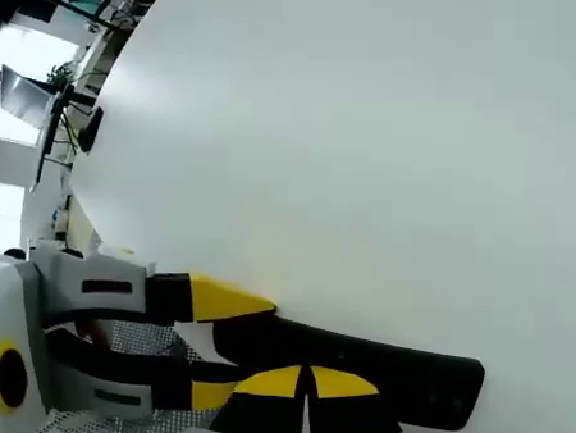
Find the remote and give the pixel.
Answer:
[412, 373]

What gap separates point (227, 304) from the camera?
0.101 m

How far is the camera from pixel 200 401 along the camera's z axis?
0.081 meters

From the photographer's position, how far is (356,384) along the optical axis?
0.081 meters

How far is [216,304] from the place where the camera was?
0.322 ft

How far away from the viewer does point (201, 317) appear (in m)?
0.095
